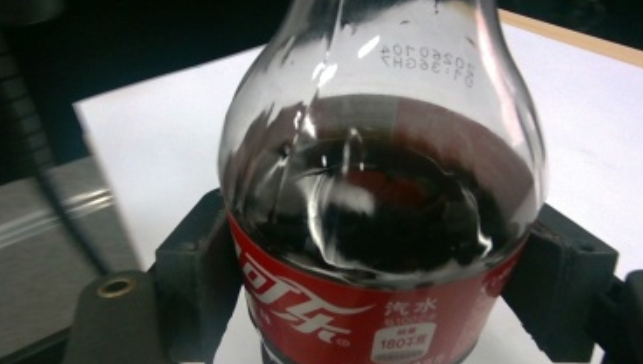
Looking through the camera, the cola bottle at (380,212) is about 2.4 in away.
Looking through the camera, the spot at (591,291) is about 2.9 in away.
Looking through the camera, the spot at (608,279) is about 2.8 in away.
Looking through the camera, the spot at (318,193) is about 2.5 in away.
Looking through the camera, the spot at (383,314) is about 2.5 in away.
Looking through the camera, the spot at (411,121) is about 2.5 in away.
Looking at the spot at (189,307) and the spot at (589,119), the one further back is the spot at (589,119).
